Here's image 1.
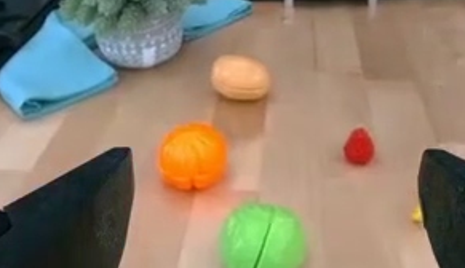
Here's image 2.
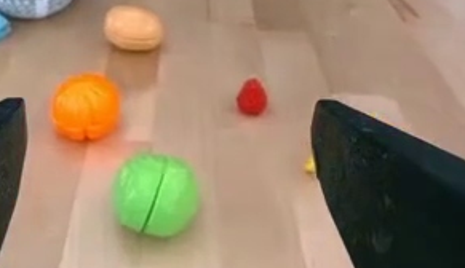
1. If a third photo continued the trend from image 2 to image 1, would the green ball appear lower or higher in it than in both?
lower
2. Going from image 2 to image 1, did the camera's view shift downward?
no
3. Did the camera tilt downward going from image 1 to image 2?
yes
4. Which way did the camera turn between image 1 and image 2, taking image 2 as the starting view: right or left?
left
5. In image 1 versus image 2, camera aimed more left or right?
left
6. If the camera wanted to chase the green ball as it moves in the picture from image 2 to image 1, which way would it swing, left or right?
right
